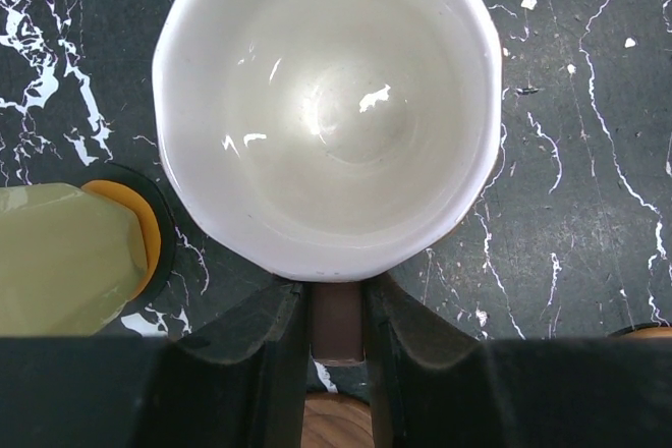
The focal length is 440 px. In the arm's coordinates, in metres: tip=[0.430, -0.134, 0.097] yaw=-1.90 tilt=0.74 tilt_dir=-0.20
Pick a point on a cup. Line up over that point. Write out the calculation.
Cup: pixel (327, 58)
Going straight down, the gripper lands at: (335, 260)
Gap right in the picture ≈ -0.004 m
Gap up in the picture ≈ 0.067 m
Picture right, in the arm's axes = (cos(yaw), sin(yaw)) = (cos(-1.90), sin(-1.90)) = (-0.323, -0.946)
Picture up, in the arm's axes = (-sin(yaw), cos(yaw)) = (0.946, -0.323)
Move = gap right × picture right + gap up × picture up = -0.004 × (-0.323, -0.946) + 0.067 × (0.946, -0.323) = (0.065, -0.018) m
Target = tip + move = (0.430, -0.134) + (0.065, -0.018) = (0.495, -0.152) m
Distance to move = √(0.065² + (-0.018)²) = 0.067 m
Lined up before moving (within 0.02 m)? 0.067 ≥ 0.02, so no
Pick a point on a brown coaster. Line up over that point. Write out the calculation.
Brown coaster: pixel (336, 422)
Going straight down, the gripper lands at: (335, 260)
Gap right in the picture ≈ -0.009 m
Gap up in the picture ≈ -0.112 m
Picture right, in the arm's axes = (cos(yaw), sin(yaw)) = (cos(-1.90), sin(-1.90)) = (-0.323, -0.946)
Picture up, in the arm's axes = (-sin(yaw), cos(yaw)) = (0.946, -0.323)
Move = gap right × picture right + gap up × picture up = -0.009 × (-0.323, -0.946) + (-0.112) × (0.946, -0.323) = (-0.103, 0.045) m
Target = tip + move = (0.430, -0.134) + (-0.103, 0.045) = (0.327, -0.089) m
Distance to move = √((-0.103)² + 0.045²) = 0.112 m
Lined up before moving (within 0.02 m)? 0.112 ≥ 0.02, so no
